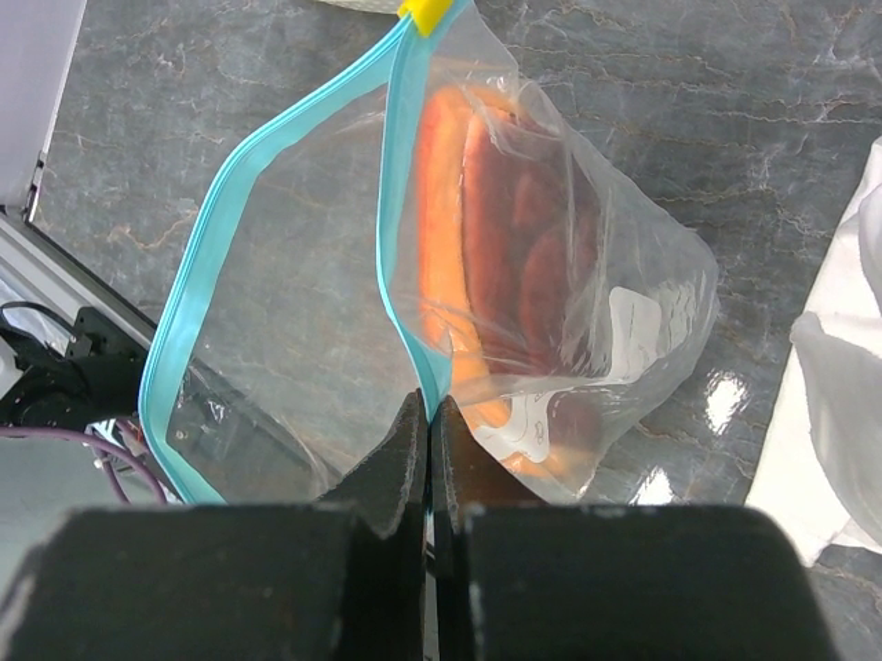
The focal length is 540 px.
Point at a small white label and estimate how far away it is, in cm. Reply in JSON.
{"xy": [636, 313], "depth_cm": 33.4}
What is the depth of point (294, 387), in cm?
45.9
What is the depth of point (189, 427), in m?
0.509
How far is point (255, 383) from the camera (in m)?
0.477
